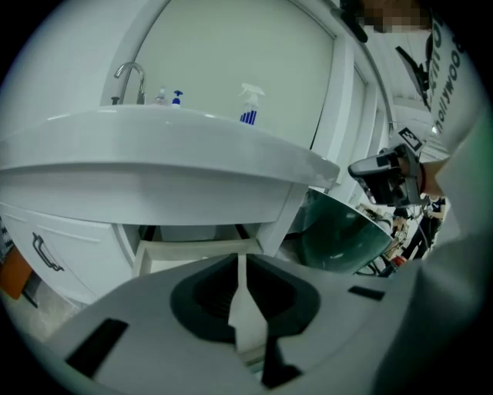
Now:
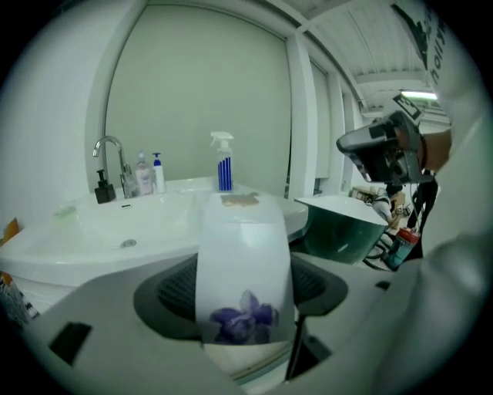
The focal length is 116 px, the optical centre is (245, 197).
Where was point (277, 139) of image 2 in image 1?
[303, 127]
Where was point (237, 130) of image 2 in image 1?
[266, 103]
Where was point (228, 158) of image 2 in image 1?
[254, 111]
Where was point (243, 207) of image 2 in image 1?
moved
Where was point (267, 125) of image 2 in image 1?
[297, 109]
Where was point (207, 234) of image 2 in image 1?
moved
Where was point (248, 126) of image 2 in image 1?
[278, 103]
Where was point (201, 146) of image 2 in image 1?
[225, 106]
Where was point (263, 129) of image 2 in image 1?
[292, 112]
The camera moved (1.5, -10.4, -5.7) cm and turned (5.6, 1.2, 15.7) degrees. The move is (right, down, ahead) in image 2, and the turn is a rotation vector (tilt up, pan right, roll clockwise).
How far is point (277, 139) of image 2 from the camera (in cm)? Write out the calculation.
Same point in image 1: (303, 127)
Lens distortion: too large to triangulate
Estimated depth ≈ 103.4 cm
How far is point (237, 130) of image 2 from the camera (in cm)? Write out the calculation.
Same point in image 1: (266, 103)
Lens distortion: too large to triangulate
Estimated depth ≈ 81.8 cm
